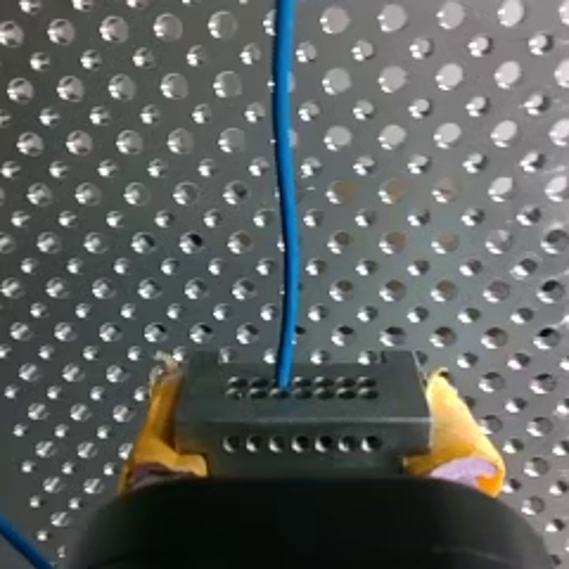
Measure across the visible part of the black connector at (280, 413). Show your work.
Actual span ≈ 4.1 cm
Edges: (176, 413), (427, 413)
Span in the image = 427 − 176 = 251 px
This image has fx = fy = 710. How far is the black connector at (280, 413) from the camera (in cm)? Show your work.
Distance from the camera = focal length × actual span ÷ span in the image = 710 × 4.1 ÷ 251 = 11.6 cm
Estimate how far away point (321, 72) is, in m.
0.256
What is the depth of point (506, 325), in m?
0.284
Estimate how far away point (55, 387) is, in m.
0.322
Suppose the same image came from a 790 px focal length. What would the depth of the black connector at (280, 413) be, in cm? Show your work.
Distance from the camera = focal length × actual span ÷ span in the image = 790 × 4.1 ÷ 251 = 12.9 cm
